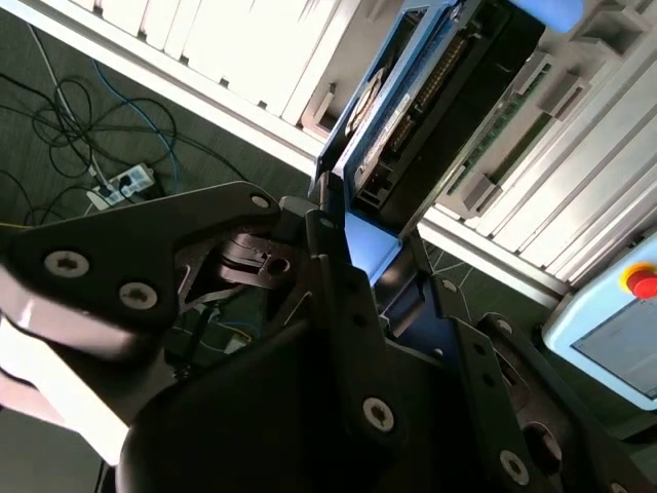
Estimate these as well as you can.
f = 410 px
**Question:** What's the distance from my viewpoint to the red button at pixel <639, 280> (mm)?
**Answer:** 409 millimeters

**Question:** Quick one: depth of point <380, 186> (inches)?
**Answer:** 5.3 inches

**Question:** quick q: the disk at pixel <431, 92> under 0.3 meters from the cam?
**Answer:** yes

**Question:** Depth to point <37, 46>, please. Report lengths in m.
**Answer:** 1.134 meters

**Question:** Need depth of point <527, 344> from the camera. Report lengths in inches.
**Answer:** 4.5 inches

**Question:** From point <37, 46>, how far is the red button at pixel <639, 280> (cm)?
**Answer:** 147.4 centimeters

